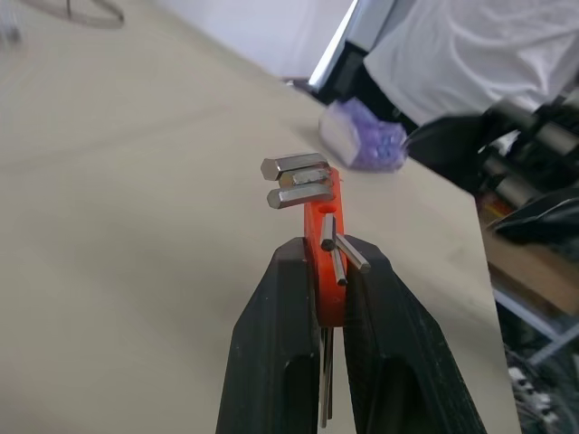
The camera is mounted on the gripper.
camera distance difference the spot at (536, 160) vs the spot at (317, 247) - 11 cm
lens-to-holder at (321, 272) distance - 8 cm
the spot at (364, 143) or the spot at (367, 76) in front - The spot at (364, 143)
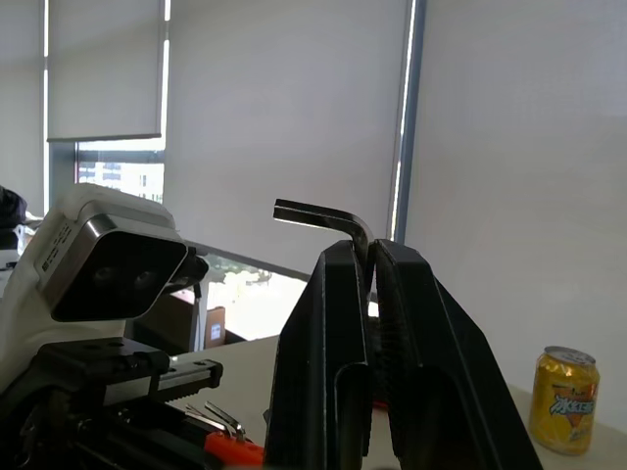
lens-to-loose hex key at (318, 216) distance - 11 cm
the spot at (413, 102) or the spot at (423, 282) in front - The spot at (423, 282)
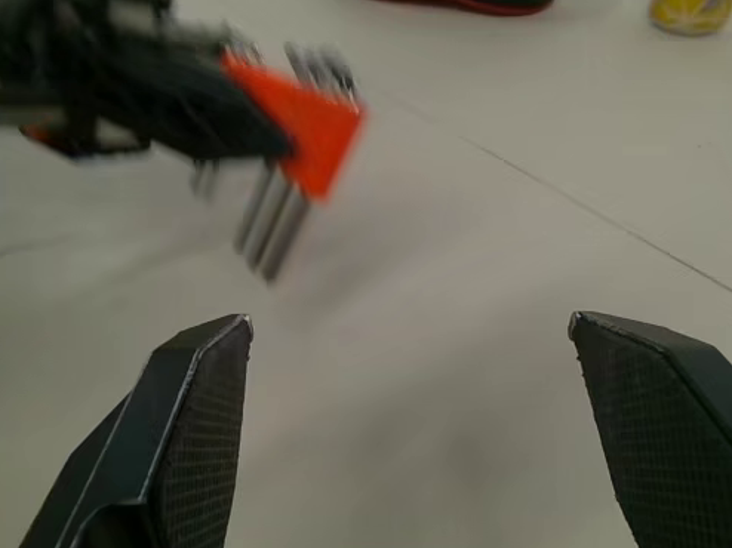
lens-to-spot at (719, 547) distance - 6 cm
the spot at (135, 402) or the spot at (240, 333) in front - The spot at (135, 402)
